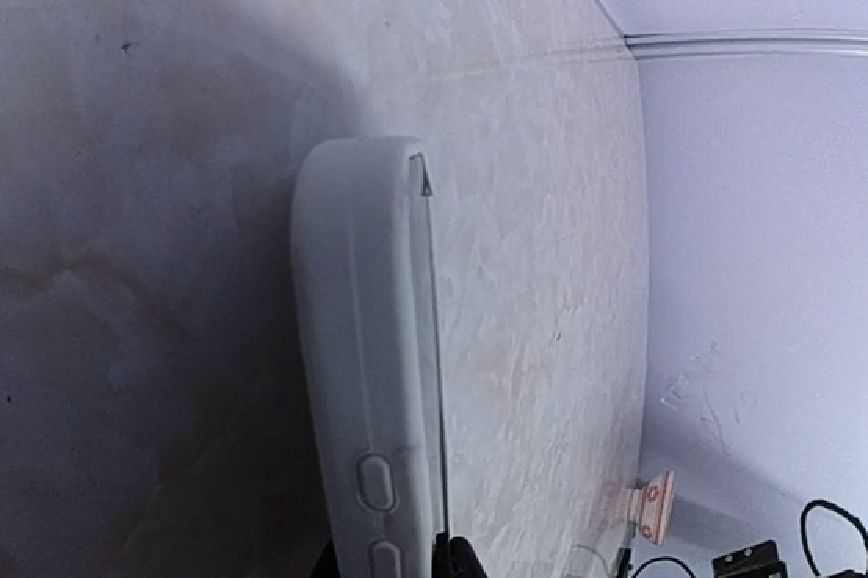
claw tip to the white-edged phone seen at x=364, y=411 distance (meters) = 0.051
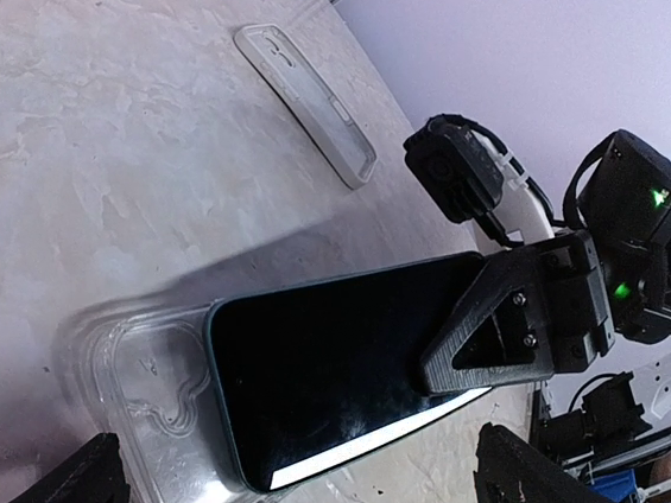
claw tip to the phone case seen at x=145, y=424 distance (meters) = 0.053
